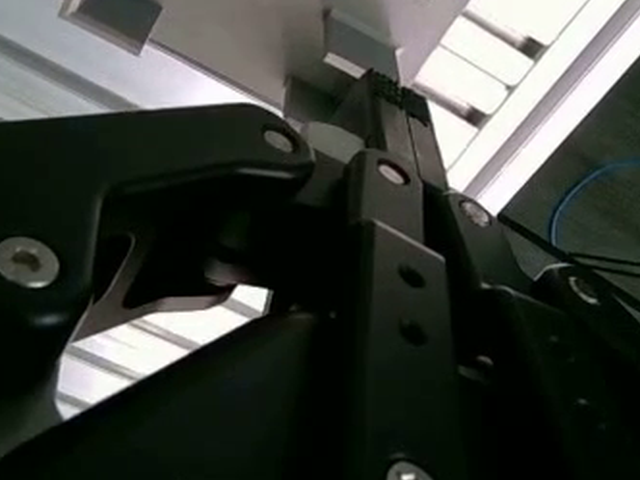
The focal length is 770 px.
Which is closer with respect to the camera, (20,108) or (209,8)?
(209,8)

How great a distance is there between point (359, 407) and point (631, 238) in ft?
4.915

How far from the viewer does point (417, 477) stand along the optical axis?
70 millimetres

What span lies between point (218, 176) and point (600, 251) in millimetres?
1474

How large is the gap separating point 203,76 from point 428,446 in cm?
28.3

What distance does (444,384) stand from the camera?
0.083m

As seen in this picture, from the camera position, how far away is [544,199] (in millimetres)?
1398

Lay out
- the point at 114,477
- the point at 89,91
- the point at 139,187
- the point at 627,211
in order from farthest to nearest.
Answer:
1. the point at 627,211
2. the point at 89,91
3. the point at 139,187
4. the point at 114,477

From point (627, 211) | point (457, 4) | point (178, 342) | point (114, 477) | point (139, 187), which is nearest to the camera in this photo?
point (114, 477)

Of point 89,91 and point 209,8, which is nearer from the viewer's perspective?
point 209,8

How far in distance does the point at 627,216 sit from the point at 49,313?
1.476 meters

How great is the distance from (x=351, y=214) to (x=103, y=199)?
3.7 centimetres

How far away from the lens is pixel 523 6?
1.029 feet

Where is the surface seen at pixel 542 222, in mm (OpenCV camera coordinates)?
(416, -34, 1431)

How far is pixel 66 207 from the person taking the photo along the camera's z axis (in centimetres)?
8.5

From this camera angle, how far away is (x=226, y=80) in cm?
33.7

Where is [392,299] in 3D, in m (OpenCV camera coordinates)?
(0.008, 0.007, 0.091)

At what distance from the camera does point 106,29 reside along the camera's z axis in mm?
275

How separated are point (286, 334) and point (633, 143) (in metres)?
1.367

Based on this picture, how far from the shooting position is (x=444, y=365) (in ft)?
0.280

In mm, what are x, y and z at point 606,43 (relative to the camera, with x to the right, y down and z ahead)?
(124, -85, 324)

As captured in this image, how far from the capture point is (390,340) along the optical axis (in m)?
0.084

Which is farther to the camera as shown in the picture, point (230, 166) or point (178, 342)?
point (178, 342)
